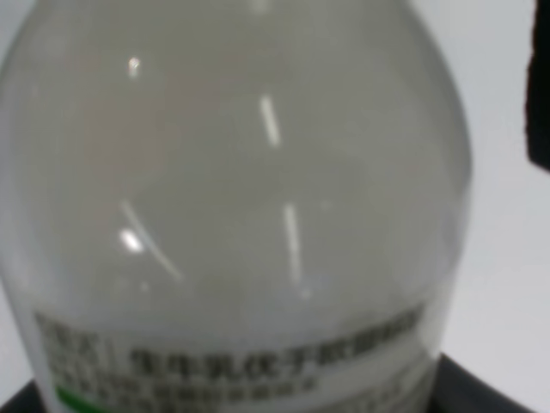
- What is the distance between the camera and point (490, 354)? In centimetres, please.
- around 33.6 centimetres
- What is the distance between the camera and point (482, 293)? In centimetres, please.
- around 34.7 centimetres
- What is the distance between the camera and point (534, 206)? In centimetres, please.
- around 36.7 centimetres
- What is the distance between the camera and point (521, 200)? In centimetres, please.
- around 36.8 centimetres
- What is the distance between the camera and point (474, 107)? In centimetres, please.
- around 38.2 centimetres
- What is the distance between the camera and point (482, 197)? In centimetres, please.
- around 36.4 centimetres
